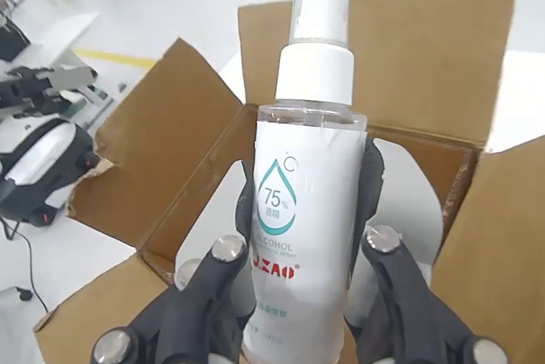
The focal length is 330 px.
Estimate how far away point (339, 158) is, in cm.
10.6
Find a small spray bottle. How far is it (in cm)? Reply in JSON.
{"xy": [310, 140], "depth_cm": 10.3}
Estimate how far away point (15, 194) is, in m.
1.78
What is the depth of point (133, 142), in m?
0.34
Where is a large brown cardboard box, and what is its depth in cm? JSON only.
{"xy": [518, 267], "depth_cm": 16.7}
